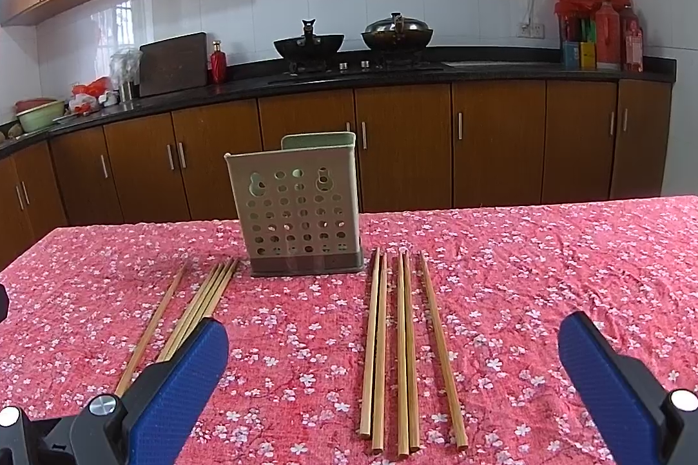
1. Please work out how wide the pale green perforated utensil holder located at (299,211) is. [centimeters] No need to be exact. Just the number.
13
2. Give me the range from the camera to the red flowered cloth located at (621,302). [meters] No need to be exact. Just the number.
0.35
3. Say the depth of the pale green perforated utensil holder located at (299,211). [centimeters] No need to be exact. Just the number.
41
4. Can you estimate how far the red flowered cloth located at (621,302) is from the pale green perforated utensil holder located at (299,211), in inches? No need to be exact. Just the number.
14
